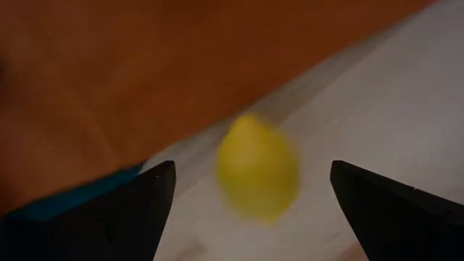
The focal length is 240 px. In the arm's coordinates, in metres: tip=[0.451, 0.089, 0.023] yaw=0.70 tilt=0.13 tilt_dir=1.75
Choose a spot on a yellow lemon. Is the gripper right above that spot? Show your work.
Yellow lemon: pixel (259, 151)
Going straight down, the gripper lands at: (251, 162)
Offset right in the image ≈ 0.005 m
Offset up in the image ≈ 0.005 m
Image right, in the arm's axes = (cos(yaw), sin(yaw)) = (cos(0.70), sin(0.70)) = (0.765, 0.644)
Image up, in the arm's axes = (-sin(yaw), cos(yaw)) = (-0.644, 0.765)
Move = offset right × image right + offset up × image up = 0.005 × (0.765, 0.644) + 0.005 × (-0.644, 0.765) = (0.001, 0.007) m
New position = tip + move = (0.451, 0.089) + (0.001, 0.007) = (0.452, 0.096) m
Length of the move = √(0.001² + 0.007²) = 0.007 m
Lined up (within 0.02 m)? 0.007 < 0.02, so yes
